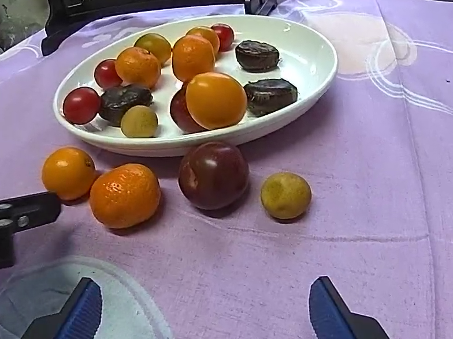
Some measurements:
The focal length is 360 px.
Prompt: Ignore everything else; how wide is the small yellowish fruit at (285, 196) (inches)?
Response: Around 1 in across.

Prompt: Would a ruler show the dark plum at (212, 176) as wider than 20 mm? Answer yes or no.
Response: Yes

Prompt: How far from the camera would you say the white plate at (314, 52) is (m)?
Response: Depth: 0.31 m.

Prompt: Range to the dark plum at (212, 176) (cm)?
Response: It's roughly 20 cm from the lens.

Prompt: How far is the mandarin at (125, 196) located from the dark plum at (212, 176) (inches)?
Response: I'd say 2 in.

